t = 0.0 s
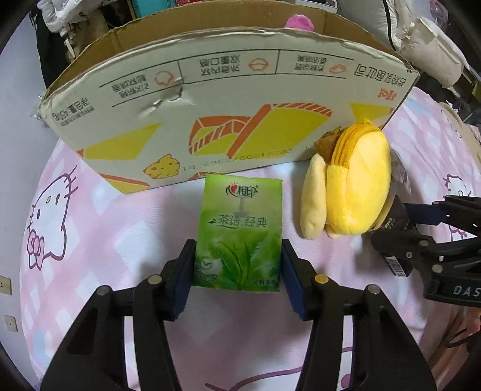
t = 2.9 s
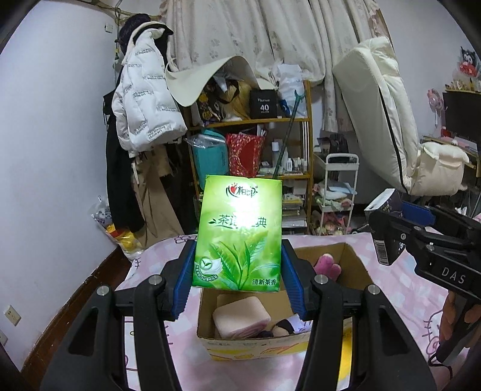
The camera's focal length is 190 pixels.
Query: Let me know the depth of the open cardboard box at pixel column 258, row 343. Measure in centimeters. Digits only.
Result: 15.8
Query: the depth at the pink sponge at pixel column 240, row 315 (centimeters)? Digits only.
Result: 23.1
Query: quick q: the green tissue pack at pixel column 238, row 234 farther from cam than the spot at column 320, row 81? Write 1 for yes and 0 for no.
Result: 0
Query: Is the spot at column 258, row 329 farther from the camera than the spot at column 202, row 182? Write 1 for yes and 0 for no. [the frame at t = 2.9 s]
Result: 0
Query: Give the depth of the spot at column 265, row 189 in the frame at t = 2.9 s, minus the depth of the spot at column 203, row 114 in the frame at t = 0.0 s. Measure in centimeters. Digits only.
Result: 3.3
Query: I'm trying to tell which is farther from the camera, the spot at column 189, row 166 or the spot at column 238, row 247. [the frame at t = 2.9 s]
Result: spot at column 189, row 166
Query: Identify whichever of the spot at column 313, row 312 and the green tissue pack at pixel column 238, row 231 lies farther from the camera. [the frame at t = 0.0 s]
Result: green tissue pack at pixel column 238, row 231
